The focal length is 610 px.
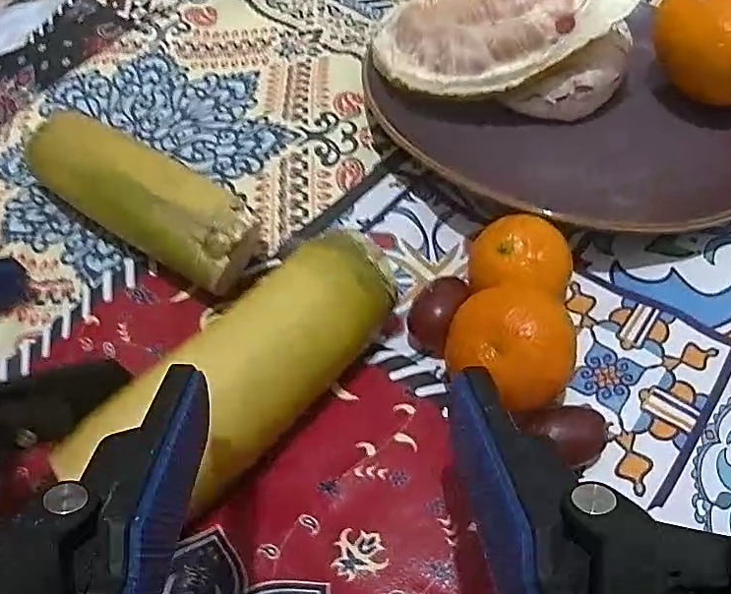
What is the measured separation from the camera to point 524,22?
0.719 feet

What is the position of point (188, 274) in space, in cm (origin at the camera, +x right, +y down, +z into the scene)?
(-5.7, -0.7, 19.3)

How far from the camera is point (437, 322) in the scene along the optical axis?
0.595ft

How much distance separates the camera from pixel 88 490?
0.079 m

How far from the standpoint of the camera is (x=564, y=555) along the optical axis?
75mm

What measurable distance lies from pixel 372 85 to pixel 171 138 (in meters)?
0.090

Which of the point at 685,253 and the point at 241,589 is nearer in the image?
the point at 241,589

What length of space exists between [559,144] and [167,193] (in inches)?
6.08

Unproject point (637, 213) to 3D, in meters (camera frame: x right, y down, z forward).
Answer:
(0.097, -0.028, 0.201)

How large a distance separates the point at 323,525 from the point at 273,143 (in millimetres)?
155

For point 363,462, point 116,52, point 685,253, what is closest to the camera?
point 363,462

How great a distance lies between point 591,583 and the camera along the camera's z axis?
0.068 metres

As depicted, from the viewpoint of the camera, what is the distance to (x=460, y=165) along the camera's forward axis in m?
0.219

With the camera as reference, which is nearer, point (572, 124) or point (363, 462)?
point (363, 462)

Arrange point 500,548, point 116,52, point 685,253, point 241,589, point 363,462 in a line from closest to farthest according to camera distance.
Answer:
point 500,548 < point 241,589 < point 363,462 < point 685,253 < point 116,52

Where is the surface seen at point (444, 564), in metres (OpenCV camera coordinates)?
(0.020, 0.068, 0.143)

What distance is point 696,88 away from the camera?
0.758 ft

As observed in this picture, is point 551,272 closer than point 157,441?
No

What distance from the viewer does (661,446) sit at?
0.158 meters

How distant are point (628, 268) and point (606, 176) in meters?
0.043

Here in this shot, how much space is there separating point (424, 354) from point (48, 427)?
0.110 m

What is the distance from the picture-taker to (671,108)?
248mm

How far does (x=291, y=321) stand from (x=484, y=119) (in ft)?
0.447
